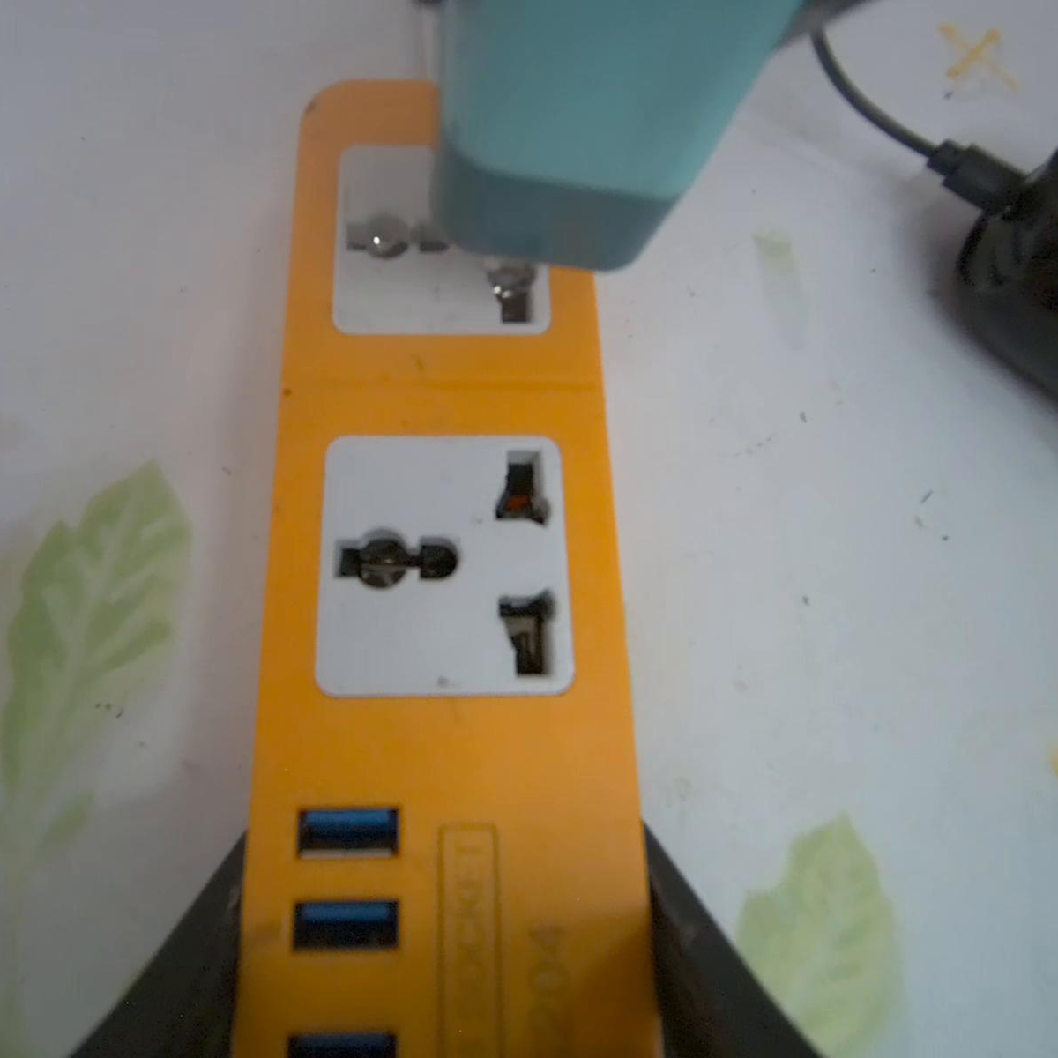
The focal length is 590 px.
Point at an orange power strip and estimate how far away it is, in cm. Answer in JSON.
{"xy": [447, 927], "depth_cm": 7.1}
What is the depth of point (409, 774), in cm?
7.5
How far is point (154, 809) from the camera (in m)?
0.098
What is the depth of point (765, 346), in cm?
13.3
